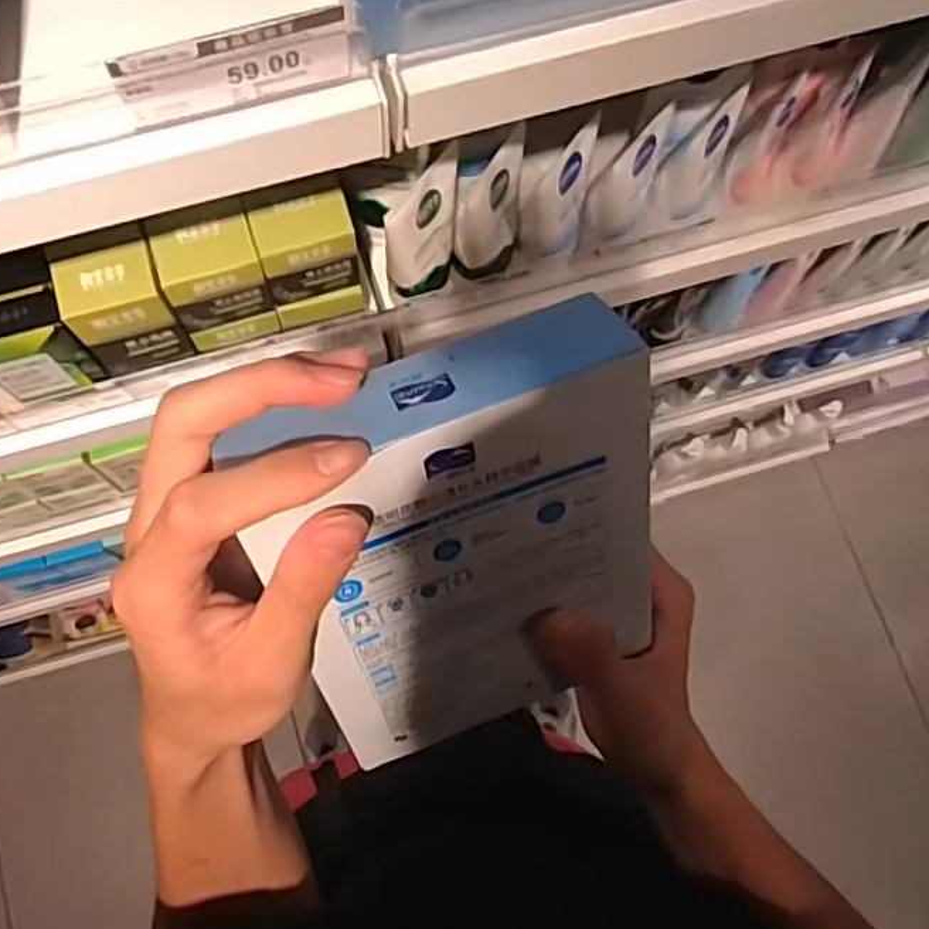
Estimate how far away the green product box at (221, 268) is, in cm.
54.6
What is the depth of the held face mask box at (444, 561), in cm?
30.8
